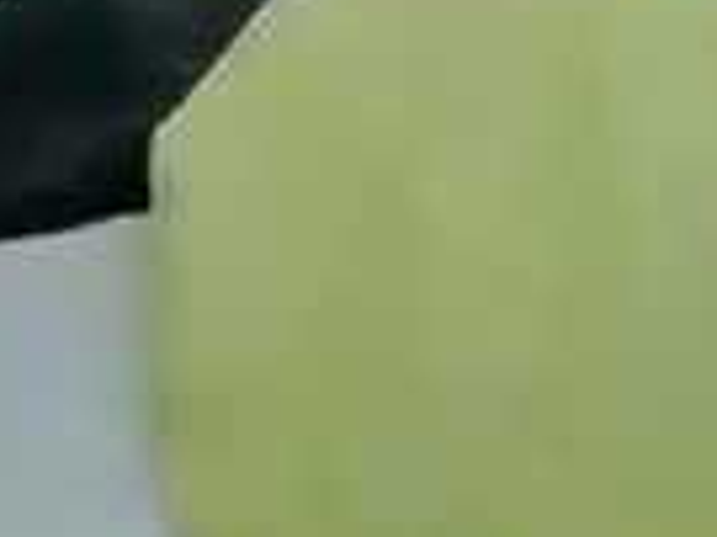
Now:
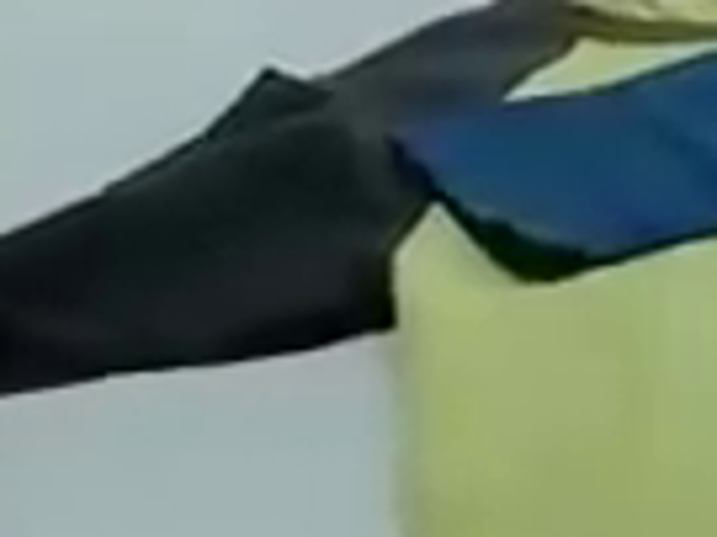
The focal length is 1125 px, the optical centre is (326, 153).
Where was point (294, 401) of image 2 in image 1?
[38, 285]
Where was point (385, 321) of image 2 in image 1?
[138, 203]
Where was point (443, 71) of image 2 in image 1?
out of view
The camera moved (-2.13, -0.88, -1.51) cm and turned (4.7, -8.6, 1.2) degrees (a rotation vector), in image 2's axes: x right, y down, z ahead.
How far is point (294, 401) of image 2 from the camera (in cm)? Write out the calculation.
Match in image 1: (38, 285)
Lens distortion: too large to triangulate
Depth ~ 30.0 cm
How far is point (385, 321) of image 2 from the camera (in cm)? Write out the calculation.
Match in image 1: (138, 203)
Lens distortion: small
Corrected for the turn = (138, 203) rotated by (-4.7, 8.6, -1.2) degrees = (310, 297)
Parallax in x = 310 - 385 = -75 px
Pixels from centre = 310 - 326 = -16 px
Depth = (focal length * move right - pixels from centre * move ahead) / parallax = (1125 * (-2.13) - (-16) * (-1.51)) / (-75) = (-2396.25 - 24.16) / (-75) = -2420.41 / (-75) = 32.3 cm
